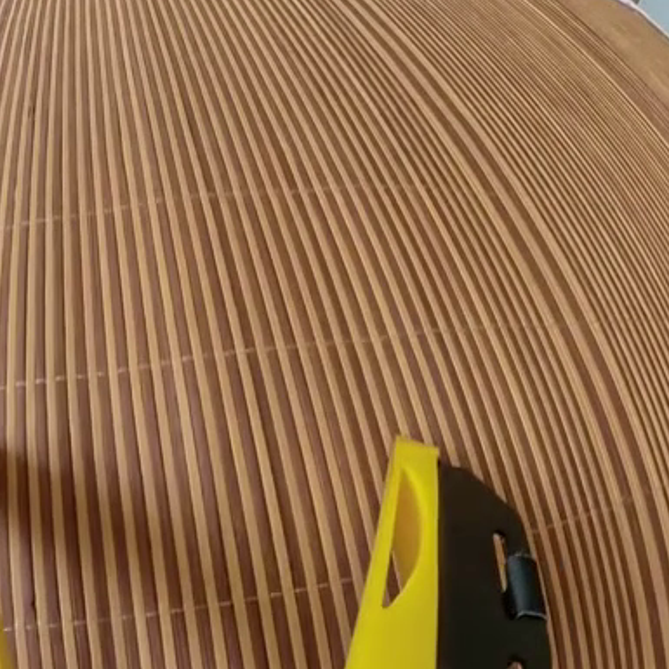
[INFO] sensor-to-pixel <437, 120> distance: 0.29 m
[INFO] pixel <193, 351> vs pixel <192, 581> depth delta: 0.04 m
[INFO] measured distance pixel <61, 238> to pixel <193, 351>: 0.08 m
